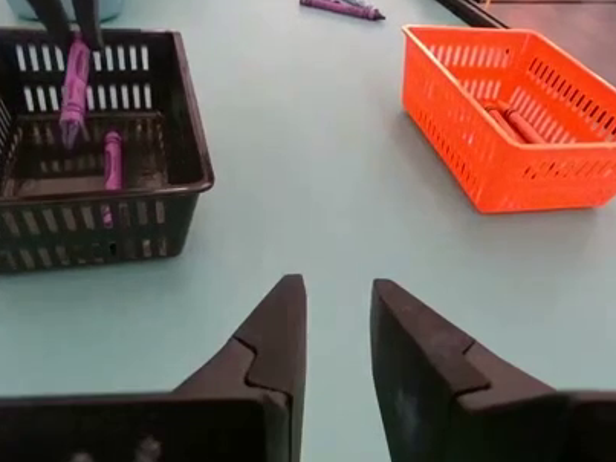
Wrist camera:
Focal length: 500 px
Prompt: Depth estimate for the point at (268, 219), please.
Response: 26.4 cm.

Prompt: I'd like the distance from the camera to the point at (338, 52).
Response: 43.3 cm.

Prompt: If I'm looking through this camera, how far away is the point at (208, 409)?
Response: 3.7 cm.

